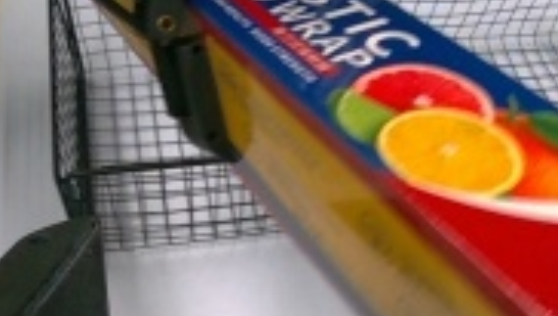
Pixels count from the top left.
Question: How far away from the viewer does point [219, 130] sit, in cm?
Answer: 20.7 cm

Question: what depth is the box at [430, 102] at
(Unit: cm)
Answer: 15.5 cm

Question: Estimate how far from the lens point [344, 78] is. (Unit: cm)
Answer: 16.3 cm

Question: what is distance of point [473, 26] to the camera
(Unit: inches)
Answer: 20.2 in

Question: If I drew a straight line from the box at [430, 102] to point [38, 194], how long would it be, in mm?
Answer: 293 mm

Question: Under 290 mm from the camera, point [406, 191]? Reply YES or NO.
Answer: YES

